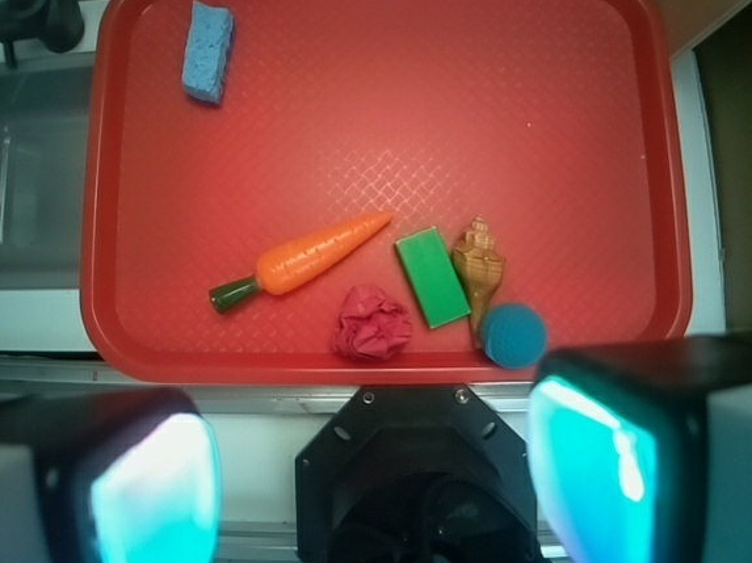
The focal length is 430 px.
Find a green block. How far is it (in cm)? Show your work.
Location: (433, 276)
Endpoints: (415, 234), (450, 321)
Span in the image = sqrt((450 - 415)^2 + (321 - 234)^2) = 94 px
Actual span ≈ 6.2 cm
Depth = focal length * actual span / span in the image = 430 * 6.2 / 94 = 28.4 cm
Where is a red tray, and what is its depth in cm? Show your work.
Location: (373, 112)
Endpoints: (87, 169), (680, 169)
Span in the image = 680 - 87 = 593 px
Actual span ≈ 41.1 cm
Depth = focal length * actual span / span in the image = 430 * 41.1 / 593 = 29.8 cm
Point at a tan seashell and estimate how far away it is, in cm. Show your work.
Location: (477, 269)
Endpoints: (464, 286), (502, 275)
Span in the image = sqrt((502 - 464)^2 + (286 - 275)^2) = 40 px
Actual span ≈ 2.5 cm
Depth = focal length * actual span / span in the image = 430 * 2.5 / 40 = 26.9 cm
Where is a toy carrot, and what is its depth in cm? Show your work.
Location: (313, 261)
Endpoints: (210, 301), (389, 222)
Span in the image = sqrt((389 - 210)^2 + (301 - 222)^2) = 196 px
Actual span ≈ 12.7 cm
Depth = focal length * actual span / span in the image = 430 * 12.7 / 196 = 27.9 cm
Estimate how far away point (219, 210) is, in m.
0.294
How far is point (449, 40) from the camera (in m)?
0.309
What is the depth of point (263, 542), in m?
0.278
